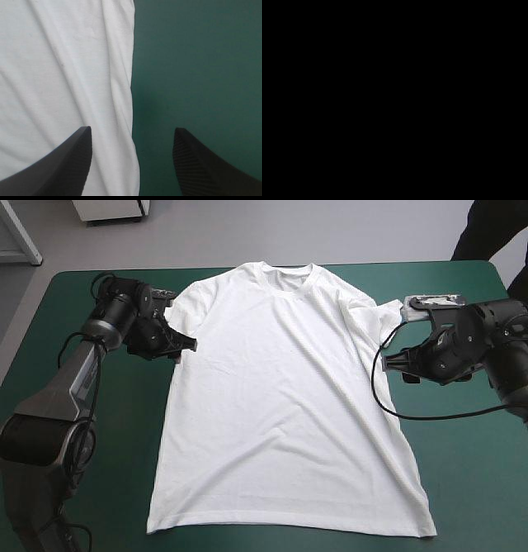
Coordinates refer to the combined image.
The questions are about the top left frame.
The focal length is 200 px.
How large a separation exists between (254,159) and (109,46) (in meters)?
0.265

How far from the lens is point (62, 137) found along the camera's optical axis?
29.6cm

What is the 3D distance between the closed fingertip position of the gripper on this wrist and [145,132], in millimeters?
178

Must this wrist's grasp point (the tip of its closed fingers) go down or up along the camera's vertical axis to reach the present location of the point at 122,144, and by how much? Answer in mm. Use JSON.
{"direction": "down", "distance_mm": 49}

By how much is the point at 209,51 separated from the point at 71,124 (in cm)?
22.8

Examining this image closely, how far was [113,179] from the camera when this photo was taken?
0.945 feet

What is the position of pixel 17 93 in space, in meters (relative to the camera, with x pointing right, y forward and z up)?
(-0.165, 0.298, -0.008)

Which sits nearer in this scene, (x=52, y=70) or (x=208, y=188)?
(x=208, y=188)

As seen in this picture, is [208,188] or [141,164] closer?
[208,188]

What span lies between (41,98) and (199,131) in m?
0.236

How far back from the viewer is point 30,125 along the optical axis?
0.977 ft

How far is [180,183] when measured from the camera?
10.8 centimetres

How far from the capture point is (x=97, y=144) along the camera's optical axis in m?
0.290

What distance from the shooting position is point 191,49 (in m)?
0.295

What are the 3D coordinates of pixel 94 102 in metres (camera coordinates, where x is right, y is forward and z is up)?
(-0.052, 0.295, -0.021)

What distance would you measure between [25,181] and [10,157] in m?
0.280

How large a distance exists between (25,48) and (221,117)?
11.91 inches

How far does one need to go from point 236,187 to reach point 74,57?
0.271 meters

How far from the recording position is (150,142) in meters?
0.296

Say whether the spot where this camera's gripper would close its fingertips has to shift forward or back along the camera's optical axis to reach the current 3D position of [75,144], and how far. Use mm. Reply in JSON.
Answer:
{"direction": "back", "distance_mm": 28}

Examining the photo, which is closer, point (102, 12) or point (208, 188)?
point (208, 188)

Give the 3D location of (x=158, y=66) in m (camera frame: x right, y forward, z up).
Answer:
(0.041, 0.296, 0.032)

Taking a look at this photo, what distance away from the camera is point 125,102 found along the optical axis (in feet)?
0.961

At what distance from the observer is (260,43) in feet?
0.963

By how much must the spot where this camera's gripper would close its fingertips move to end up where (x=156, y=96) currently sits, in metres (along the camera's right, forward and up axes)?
(0.036, 0.174, 0.021)
